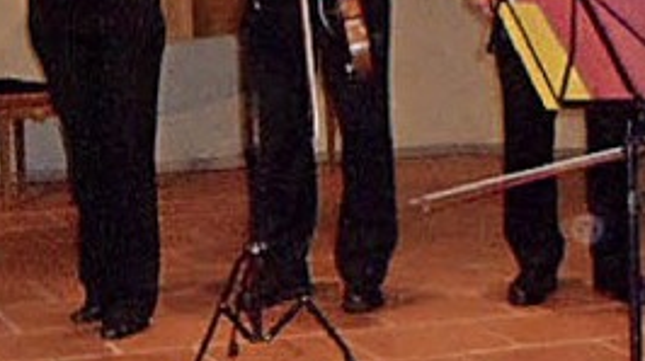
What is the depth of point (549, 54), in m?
3.842
